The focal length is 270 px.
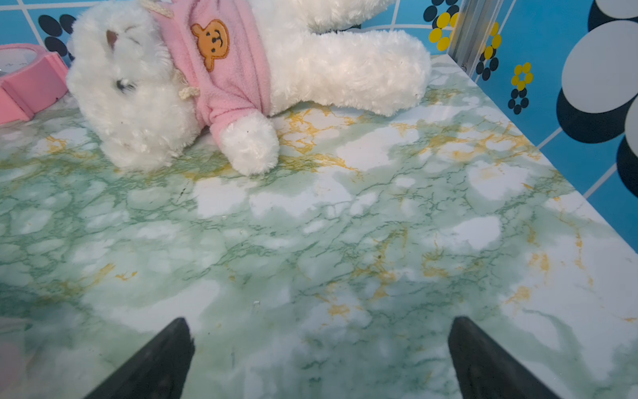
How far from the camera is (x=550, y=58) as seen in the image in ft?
1.004

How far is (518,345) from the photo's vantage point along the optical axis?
0.168m

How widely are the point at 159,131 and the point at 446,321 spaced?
0.254 m

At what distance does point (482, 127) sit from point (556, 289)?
0.546 ft

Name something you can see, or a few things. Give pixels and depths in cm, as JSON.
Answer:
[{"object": "plush bear", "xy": [331, 61], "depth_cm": 24.0}]

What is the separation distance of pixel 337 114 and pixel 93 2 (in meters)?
0.347

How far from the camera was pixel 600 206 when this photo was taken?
280 mm

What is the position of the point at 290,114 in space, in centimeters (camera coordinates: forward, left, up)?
(29.6, 3.1, 9.0)

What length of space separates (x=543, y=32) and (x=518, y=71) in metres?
0.047

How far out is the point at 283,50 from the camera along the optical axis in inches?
9.53

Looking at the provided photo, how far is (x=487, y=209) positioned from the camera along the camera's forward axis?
0.226 metres

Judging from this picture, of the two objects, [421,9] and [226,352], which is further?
[421,9]

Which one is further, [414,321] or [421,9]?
[421,9]

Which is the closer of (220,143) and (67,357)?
(67,357)

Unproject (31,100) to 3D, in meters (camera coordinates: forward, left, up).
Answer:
(0.286, 0.320, 0.103)

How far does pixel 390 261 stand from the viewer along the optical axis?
19.7cm

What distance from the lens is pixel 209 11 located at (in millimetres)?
218

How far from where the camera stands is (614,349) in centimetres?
16.7
